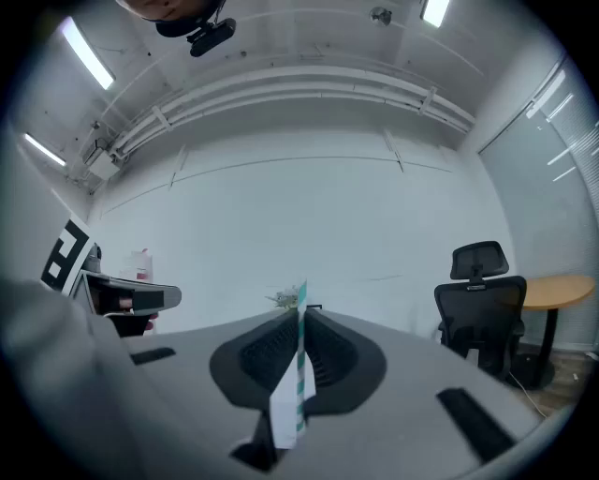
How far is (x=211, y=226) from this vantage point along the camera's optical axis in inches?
43.80

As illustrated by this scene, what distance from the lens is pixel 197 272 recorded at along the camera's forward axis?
1.012 metres

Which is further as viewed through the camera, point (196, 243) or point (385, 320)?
point (196, 243)

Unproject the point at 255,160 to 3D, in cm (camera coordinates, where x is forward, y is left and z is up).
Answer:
(127.2, 46.2, 78.2)

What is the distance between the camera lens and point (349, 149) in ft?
4.233

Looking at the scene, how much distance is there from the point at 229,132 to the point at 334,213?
5.433 feet

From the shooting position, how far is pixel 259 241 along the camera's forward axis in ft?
3.489

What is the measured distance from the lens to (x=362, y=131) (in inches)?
55.06

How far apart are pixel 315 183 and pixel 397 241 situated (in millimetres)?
844

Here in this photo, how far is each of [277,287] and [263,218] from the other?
1.782 ft

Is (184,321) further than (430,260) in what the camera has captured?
No

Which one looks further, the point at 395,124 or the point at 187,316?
the point at 395,124

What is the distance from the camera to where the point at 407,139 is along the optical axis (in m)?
1.390

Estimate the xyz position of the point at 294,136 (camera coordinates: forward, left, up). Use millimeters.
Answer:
(1366, 77, 1137)

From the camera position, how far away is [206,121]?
60.58 inches

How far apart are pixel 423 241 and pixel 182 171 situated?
264.8 centimetres

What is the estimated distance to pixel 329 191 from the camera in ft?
3.795
